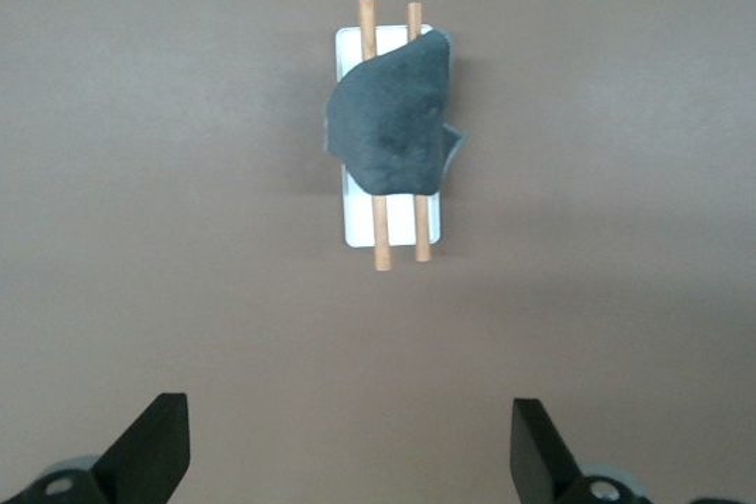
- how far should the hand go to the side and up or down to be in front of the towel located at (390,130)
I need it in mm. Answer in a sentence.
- The end effector points straight at the towel located at (390,130) after shifting 13mm right and 113mm up.
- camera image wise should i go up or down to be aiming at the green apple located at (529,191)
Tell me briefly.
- I can't find the green apple in this picture.
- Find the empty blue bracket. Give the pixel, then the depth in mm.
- I don't see the empty blue bracket anywhere in the frame.
